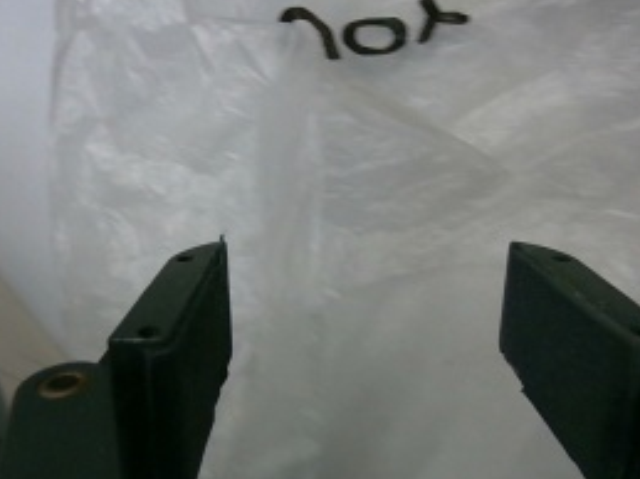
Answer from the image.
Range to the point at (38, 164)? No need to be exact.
25 centimeters
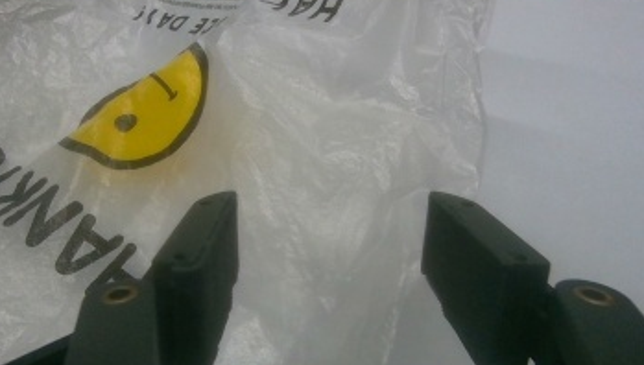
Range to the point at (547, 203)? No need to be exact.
20 centimeters
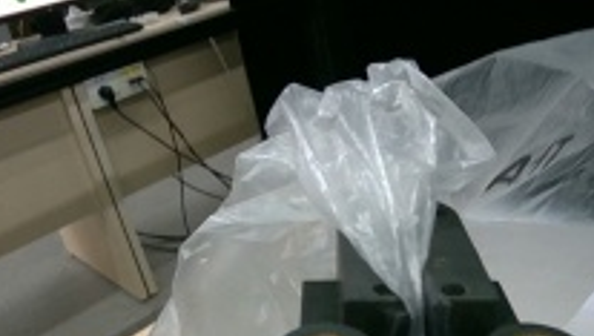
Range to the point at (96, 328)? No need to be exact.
186 centimeters
